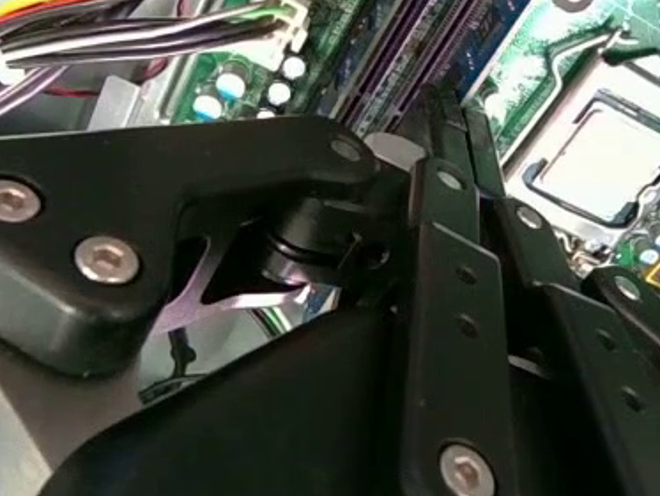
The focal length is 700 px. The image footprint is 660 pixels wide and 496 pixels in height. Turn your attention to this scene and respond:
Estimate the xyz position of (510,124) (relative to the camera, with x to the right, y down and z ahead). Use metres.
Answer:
(0.053, -0.036, 0.201)

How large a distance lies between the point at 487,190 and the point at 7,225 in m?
0.09

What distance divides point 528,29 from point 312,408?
14.2 cm

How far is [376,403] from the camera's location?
0.08 metres

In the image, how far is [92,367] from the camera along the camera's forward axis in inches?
3.02

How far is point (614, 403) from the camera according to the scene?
84mm

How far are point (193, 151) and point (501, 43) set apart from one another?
109 mm

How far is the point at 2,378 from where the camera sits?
74 mm

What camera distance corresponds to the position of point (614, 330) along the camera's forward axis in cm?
9.8

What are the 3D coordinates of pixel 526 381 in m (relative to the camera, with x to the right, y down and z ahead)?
(0.027, 0.018, 0.095)

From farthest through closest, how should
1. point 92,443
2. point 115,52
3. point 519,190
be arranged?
point 519,190
point 115,52
point 92,443

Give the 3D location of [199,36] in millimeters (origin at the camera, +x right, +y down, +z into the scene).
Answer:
(-27, -45, 147)

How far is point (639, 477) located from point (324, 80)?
13.9 centimetres

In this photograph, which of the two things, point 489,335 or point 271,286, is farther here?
point 271,286

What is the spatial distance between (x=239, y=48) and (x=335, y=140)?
0.175ft

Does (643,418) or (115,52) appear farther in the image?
(115,52)

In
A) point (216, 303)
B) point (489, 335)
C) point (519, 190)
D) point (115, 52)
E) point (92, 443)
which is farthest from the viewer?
point (519, 190)

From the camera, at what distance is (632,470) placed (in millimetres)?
74

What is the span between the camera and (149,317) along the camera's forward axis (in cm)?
7.7

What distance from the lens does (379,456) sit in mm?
72

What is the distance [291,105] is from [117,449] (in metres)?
0.14

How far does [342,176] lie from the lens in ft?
0.37

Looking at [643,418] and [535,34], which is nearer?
[643,418]
